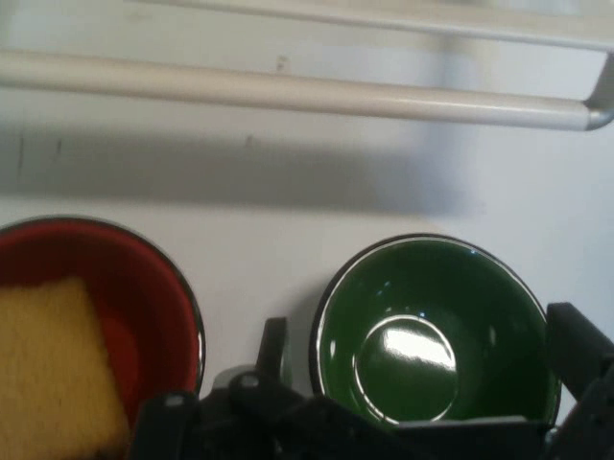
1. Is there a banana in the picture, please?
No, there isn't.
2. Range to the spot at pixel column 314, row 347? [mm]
338 mm
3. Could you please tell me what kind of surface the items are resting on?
A plain white surface
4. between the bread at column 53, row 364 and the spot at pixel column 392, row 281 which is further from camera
the spot at pixel column 392, row 281
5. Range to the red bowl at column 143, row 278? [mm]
338 mm
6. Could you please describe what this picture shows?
A dark gripper reaches toward an empty green bowl, beside a red bowl holding a yellowish-brown spongy piece, with a pale rail above them.
